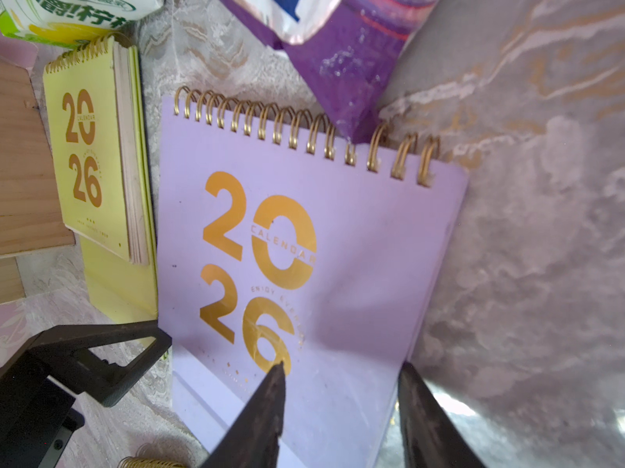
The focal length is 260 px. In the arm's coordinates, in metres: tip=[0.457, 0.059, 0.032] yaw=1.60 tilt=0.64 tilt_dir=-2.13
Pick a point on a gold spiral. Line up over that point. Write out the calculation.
Gold spiral: at (250, 111)
Going straight down, the gripper lands at: (348, 369)
Error right in the picture ≈ -0.048 m
Error up in the picture ≈ 0.094 m
Picture right, in the arm's axes = (cos(yaw), sin(yaw)) = (cos(1.60), sin(1.60)) = (-0.029, 1.000)
Picture up, in the arm's axes = (-sin(yaw), cos(yaw)) = (-1.000, -0.029)
Move = error right · picture right + error up · picture up = -0.048 · (-0.029, 1.000) + 0.094 · (-1.000, -0.029) = (-0.093, -0.051) m
New position = tip + move = (0.457, 0.059) + (-0.093, -0.051) = (0.364, 0.008) m
Length of the move = √((-0.093)² + (-0.051)²) = 0.106 m
Lined up already (within 0.02 m)? 0.106 ≥ 0.02, so no
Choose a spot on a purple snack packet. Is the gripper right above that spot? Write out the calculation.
Purple snack packet: at (343, 61)
Going straight down, the gripper lands at: (348, 369)
Error right in the picture ≈ 0.006 m
Error up in the picture ≈ 0.096 m
Picture right, in the arm's axes = (cos(yaw), sin(yaw)) = (cos(1.60), sin(1.60)) = (-0.029, 1.000)
Picture up, in the arm's axes = (-sin(yaw), cos(yaw)) = (-1.000, -0.029)
Move = error right · picture right + error up · picture up = 0.006 · (-0.029, 1.000) + 0.096 · (-1.000, -0.029) = (-0.096, 0.003) m
New position = tip + move = (0.457, 0.059) + (-0.096, 0.003) = (0.361, 0.062) m
Length of the move = √((-0.096)² + 0.003²) = 0.096 m
Lined up (within 0.02 m)? 0.096 ≥ 0.02, so no
